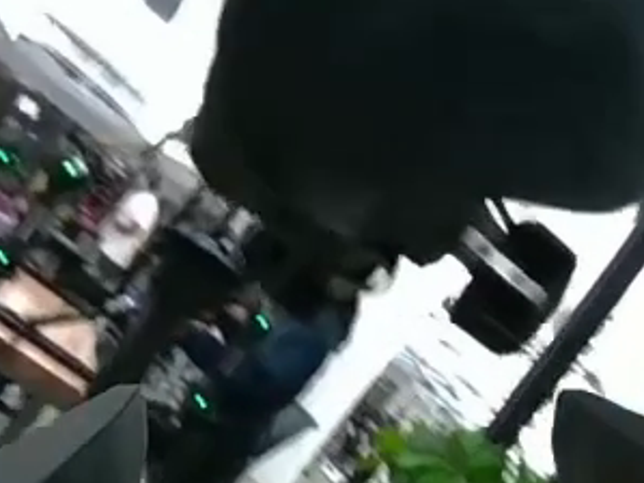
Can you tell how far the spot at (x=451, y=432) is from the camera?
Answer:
24.8 in
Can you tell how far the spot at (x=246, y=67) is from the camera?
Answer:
6.1 in
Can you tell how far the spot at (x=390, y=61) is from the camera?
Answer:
5.8 in
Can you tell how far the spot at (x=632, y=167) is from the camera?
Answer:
6.4 in
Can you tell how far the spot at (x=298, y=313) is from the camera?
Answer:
17.5 in
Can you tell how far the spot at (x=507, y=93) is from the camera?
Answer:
5.9 in
